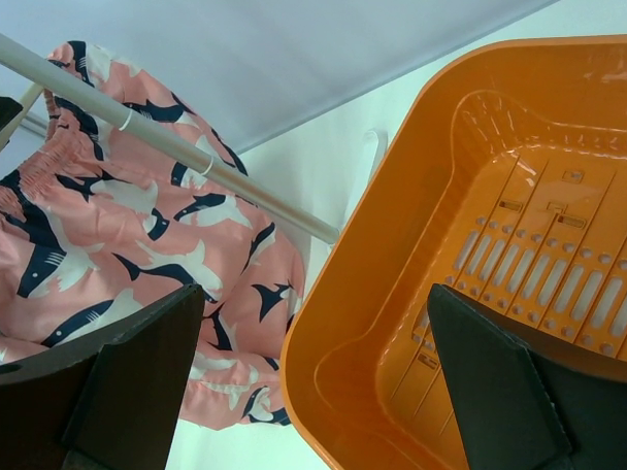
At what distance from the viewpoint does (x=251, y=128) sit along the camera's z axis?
2.798ft

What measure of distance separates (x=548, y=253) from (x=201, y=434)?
56.2 cm

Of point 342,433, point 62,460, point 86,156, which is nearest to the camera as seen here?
point 62,460

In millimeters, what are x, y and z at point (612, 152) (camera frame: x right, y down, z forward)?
(292, -81, 387)

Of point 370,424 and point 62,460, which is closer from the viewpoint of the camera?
point 62,460

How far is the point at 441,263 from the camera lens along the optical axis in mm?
466

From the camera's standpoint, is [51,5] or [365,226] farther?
[51,5]

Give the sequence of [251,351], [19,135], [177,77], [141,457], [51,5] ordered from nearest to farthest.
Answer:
[141,457] → [251,351] → [51,5] → [177,77] → [19,135]

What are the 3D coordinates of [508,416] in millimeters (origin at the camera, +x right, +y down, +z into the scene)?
(43, 40, 88)

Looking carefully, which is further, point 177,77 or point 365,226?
point 177,77

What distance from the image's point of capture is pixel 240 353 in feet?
1.601

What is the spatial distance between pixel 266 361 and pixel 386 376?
5.85 inches

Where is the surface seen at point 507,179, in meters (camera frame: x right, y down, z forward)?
(0.219, -0.062, 0.451)

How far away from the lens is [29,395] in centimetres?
6.1

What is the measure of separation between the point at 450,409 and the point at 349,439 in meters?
0.121

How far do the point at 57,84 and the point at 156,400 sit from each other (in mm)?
309

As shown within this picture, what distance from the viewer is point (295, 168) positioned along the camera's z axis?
741mm

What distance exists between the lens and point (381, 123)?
2.119 ft

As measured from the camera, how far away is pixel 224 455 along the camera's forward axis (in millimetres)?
589

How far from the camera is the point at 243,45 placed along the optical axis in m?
0.662

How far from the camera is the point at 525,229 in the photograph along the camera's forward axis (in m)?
0.423

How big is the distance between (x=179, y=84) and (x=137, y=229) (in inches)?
16.93

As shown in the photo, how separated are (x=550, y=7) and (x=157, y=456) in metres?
0.660
